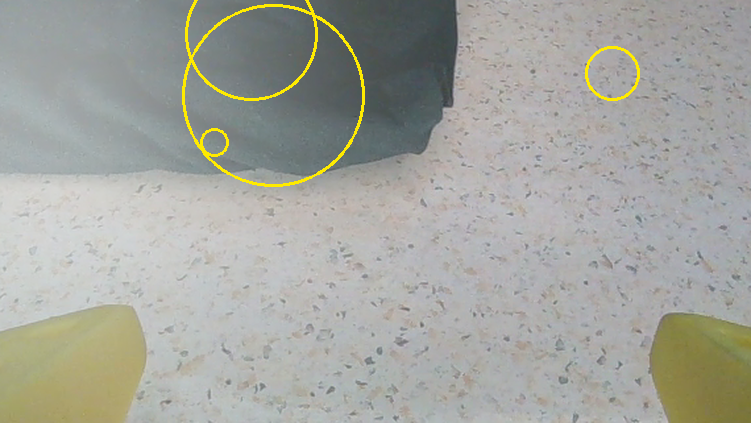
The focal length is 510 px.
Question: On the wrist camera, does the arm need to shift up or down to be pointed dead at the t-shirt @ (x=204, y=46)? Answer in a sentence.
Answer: Shift up.

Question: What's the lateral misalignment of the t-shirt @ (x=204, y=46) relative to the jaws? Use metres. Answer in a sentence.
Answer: That's 0.075 m left.

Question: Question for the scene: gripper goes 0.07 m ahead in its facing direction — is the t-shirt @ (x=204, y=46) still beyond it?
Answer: yes

